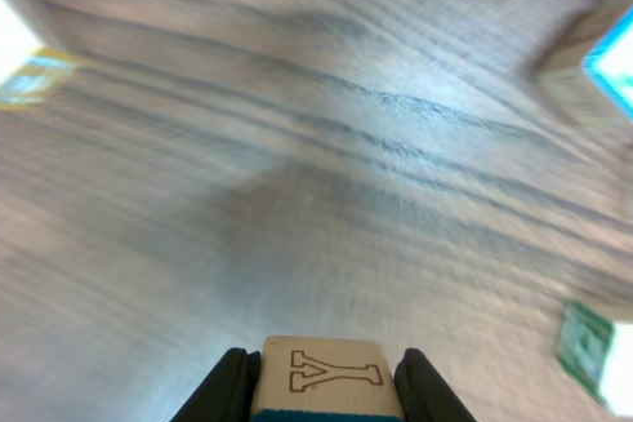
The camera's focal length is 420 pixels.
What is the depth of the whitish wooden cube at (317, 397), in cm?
7.6
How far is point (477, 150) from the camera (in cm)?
16.2
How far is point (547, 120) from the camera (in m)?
0.160
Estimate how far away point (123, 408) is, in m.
0.185
